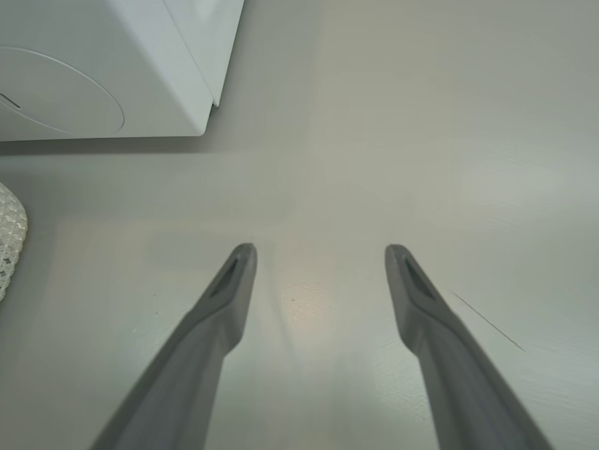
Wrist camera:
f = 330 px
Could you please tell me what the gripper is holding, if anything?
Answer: Nothing; it's empty.
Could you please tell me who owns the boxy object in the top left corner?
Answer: I can't tell from the photo.
What's the 3D distance pixel [101, 228] to pixel [160, 109], in millimetres? Digits only.
Answer: 141
how far is it pixel [153, 383] to the spot at [47, 51]
I need it in millimetres. Digits only.
Answer: 291
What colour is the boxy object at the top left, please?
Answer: White.
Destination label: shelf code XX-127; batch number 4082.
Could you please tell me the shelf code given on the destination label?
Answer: XX-127.
